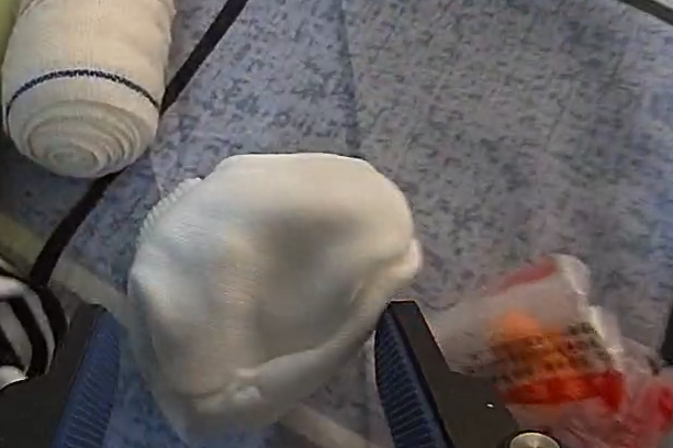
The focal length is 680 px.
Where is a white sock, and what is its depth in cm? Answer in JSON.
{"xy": [267, 290], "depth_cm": 12.6}
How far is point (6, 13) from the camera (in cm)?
20.5
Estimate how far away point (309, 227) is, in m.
0.12
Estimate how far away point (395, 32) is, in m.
0.20
